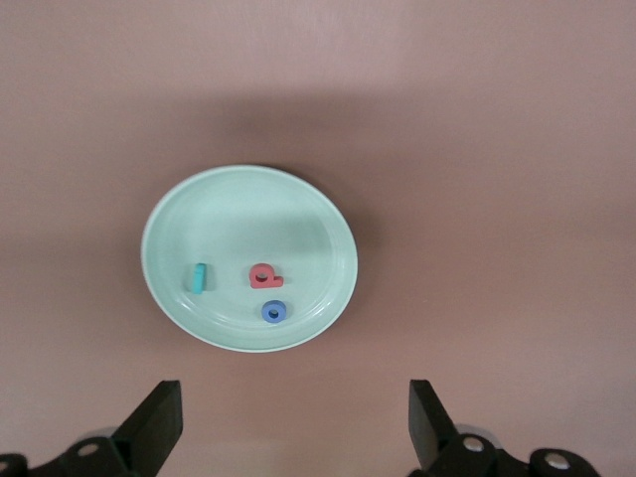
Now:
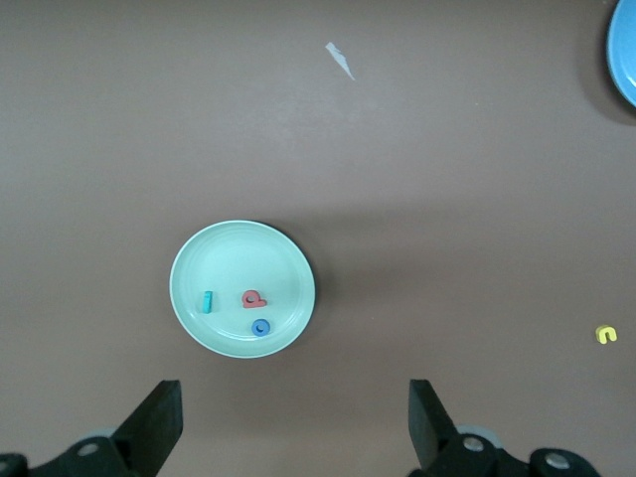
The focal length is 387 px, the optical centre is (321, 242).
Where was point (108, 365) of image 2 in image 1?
[62, 353]
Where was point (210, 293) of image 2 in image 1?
[203, 267]
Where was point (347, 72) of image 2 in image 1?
out of view
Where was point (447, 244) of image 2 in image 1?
[544, 208]
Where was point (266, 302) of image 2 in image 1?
[284, 280]
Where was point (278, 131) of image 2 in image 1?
[316, 15]
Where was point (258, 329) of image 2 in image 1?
[271, 314]
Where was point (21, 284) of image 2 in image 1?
out of view
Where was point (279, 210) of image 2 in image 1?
[309, 148]
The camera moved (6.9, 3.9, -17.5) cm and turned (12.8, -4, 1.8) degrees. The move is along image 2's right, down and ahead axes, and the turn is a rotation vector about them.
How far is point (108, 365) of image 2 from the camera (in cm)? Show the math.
Match in image 1: (62, 353)
Lens distortion: small
With the camera's turn undone = (62, 353) rotated by (-12.8, 4, -1.8) degrees = (82, 456)
Disparity in y = 456 - 365 = 91 px
Pixels from centre = 456 - 242 = 214 px
Depth = (focal length * move down - pixels from centre * move ahead) / disparity = (387 * 3.9 - 214 * (-17.5)) / 91 = (1509.3 - (-3745)) / 91 = 5254.3 / 91 = 57.7 cm
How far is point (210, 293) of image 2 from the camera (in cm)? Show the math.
Match in image 1: (203, 267)
Lens distortion: small
With the camera's turn undone = (203, 267) rotated by (-12.8, 4, -1.8) degrees = (230, 359)
Disparity in y = 359 - 293 = 66 px
Pixels from centre = 359 - 242 = 117 px
Depth = (focal length * move down - pixels from centre * move ahead) / disparity = (387 * 3.9 - 117 * (-17.5)) / 66 = (1509.3 - (-2047.5)) / 66 = 3556.8 / 66 = 53.9 cm
